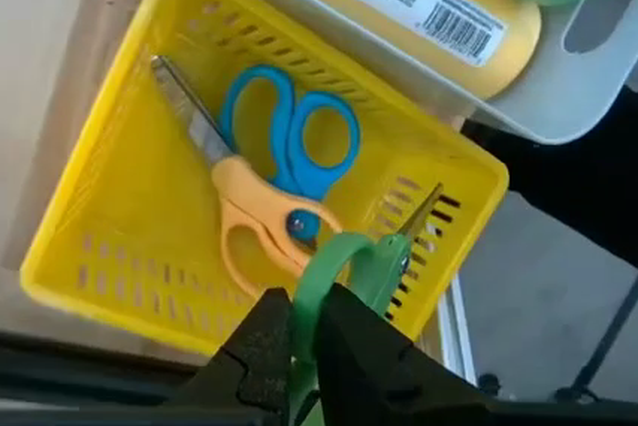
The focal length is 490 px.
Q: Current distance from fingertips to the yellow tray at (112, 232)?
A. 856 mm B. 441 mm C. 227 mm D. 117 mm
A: D
